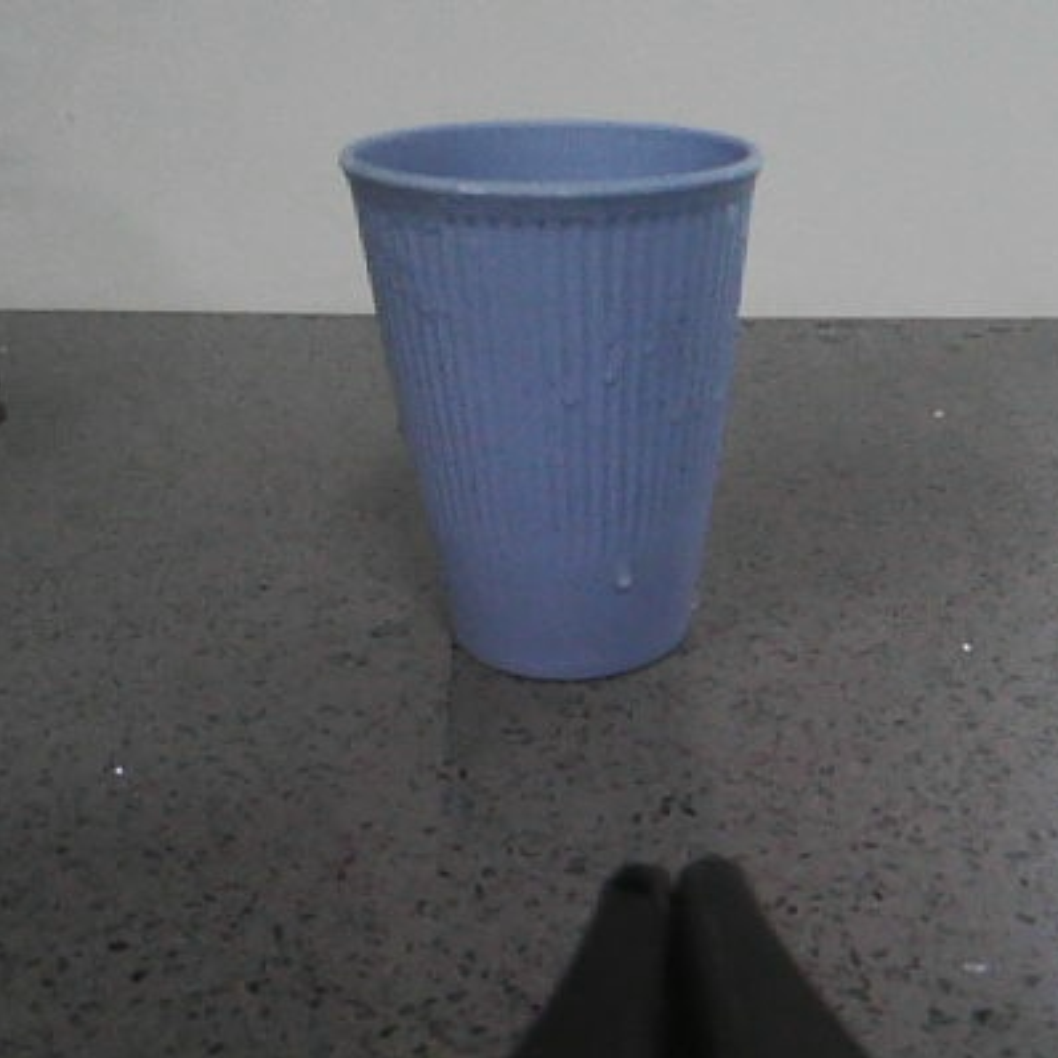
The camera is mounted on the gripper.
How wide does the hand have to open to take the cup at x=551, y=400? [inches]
2.6 inches

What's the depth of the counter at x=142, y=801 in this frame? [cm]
24.6 centimetres

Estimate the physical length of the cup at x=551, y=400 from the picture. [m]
0.121 metres

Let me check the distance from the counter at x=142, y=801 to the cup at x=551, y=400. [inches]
4.3 inches

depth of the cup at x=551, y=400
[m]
0.231 metres

